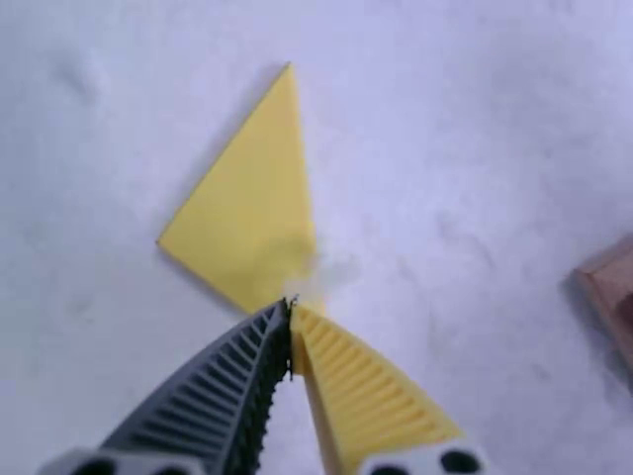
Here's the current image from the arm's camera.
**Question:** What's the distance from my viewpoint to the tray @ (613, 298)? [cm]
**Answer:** 14.8

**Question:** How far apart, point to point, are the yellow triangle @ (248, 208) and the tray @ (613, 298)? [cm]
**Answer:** 12.3

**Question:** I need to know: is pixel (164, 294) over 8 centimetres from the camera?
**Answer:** yep

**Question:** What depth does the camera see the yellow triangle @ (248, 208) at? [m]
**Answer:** 0.139

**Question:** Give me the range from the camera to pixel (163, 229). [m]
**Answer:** 0.145

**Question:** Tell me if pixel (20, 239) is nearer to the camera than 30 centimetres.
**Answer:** yep

